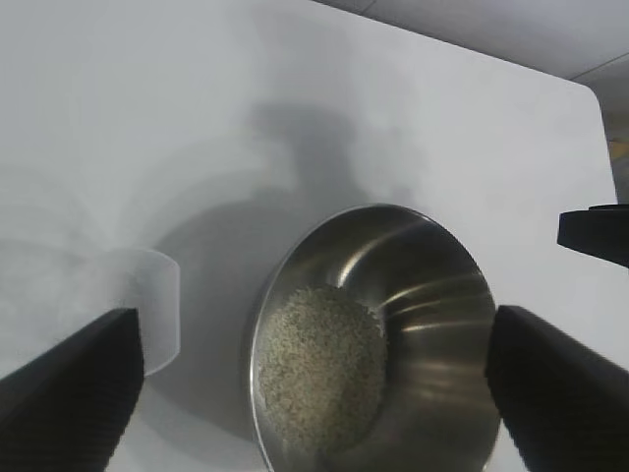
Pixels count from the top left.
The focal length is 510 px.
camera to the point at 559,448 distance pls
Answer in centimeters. 9.4
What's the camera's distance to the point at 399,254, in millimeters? 402
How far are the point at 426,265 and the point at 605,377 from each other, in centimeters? 31.2
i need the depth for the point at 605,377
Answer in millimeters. 87
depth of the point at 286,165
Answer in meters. 0.430
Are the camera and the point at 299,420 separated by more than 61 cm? No
